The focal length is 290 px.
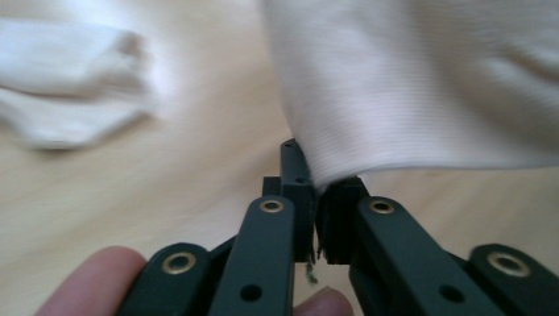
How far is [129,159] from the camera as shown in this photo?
148 mm

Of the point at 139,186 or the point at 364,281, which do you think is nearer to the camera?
the point at 364,281

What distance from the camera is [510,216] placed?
0.500 ft

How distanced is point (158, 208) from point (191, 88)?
0.087 meters

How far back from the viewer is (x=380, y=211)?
0.073 metres

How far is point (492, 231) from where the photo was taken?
14.5 cm

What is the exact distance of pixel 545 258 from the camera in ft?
0.457

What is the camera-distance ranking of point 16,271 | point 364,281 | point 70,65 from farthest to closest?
1. point 70,65
2. point 16,271
3. point 364,281

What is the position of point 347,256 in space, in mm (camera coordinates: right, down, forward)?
(20, 29, 85)

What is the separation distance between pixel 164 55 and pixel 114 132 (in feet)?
0.248

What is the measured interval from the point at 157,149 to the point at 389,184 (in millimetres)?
127

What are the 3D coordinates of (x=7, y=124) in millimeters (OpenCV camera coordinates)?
(-146, -18, 153)

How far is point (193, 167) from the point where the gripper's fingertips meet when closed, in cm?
6.5

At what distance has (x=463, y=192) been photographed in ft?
0.519

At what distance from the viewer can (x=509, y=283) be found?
5.2cm

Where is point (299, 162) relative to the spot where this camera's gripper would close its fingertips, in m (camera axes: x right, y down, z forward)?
(-0.003, -0.006, -0.017)

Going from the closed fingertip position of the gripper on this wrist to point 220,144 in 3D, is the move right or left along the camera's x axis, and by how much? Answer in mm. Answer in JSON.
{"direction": "left", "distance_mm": 43}

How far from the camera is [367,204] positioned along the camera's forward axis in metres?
0.076

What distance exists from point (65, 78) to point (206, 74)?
80 mm

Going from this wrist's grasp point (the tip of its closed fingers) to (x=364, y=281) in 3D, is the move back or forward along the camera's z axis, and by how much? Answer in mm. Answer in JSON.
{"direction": "back", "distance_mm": 40}

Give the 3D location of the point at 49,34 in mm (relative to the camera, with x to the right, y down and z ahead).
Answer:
(-138, -74, 170)

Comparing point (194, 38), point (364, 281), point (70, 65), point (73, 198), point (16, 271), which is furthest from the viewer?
point (194, 38)

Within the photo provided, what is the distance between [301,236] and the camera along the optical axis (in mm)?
82

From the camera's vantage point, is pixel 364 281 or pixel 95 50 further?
pixel 95 50

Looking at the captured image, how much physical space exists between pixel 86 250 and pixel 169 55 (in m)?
0.142

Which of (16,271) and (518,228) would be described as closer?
(16,271)

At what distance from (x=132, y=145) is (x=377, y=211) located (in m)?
0.133
